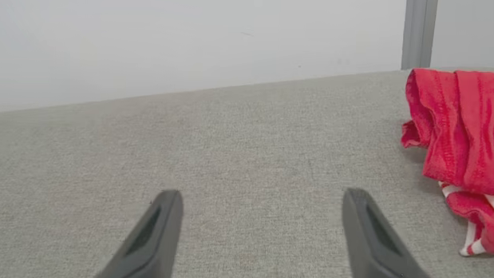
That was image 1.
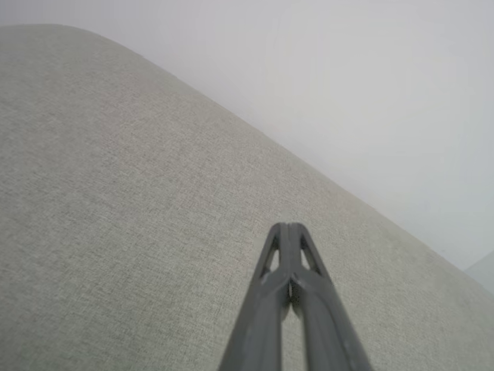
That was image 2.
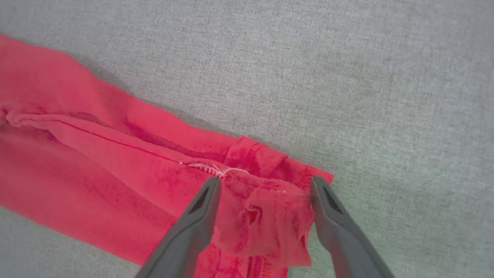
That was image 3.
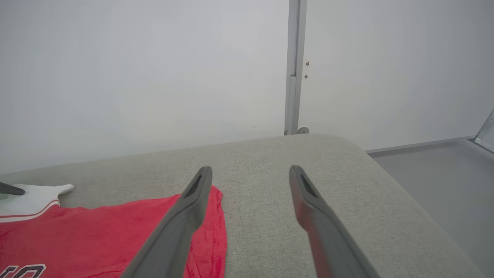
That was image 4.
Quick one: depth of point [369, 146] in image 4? 826 millimetres.
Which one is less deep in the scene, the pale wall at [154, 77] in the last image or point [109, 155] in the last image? The pale wall at [154, 77] in the last image.
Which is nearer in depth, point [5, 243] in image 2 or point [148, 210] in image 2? Point [5, 243] in image 2.
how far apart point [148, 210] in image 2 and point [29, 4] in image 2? 601 millimetres.
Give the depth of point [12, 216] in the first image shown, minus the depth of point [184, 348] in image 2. 121 millimetres.
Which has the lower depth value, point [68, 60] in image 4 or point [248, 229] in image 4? Point [248, 229] in image 4.
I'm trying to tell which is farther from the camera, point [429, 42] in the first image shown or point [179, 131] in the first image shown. Point [429, 42] in the first image shown.
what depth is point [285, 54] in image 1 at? 639 millimetres.
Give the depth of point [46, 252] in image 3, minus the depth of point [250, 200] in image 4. -106 millimetres.
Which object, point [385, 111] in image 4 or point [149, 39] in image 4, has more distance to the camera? Point [385, 111] in image 4.
